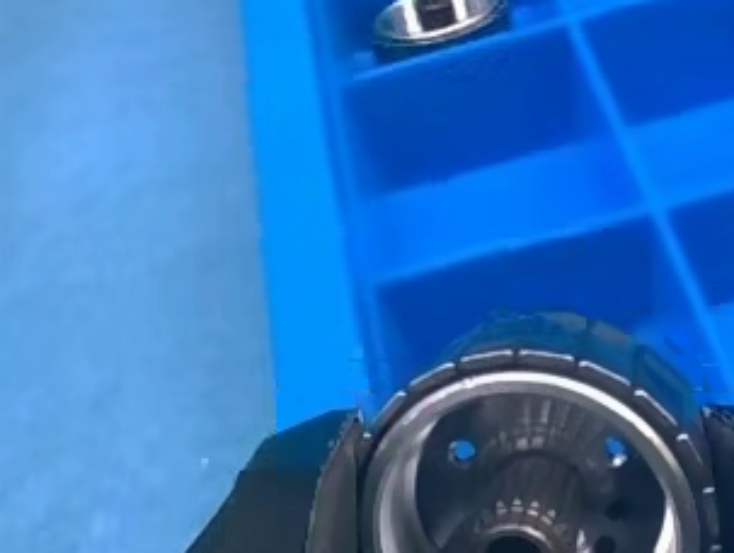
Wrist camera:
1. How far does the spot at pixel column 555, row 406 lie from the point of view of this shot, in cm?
9.7 centimetres
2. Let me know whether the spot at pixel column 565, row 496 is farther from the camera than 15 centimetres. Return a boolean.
false
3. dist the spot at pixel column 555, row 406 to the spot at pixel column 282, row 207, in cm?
8.5 centimetres
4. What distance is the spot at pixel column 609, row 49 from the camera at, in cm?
20.8 centimetres
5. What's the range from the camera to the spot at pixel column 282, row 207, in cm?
17.1 centimetres
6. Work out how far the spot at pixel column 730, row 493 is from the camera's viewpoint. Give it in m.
0.090 metres
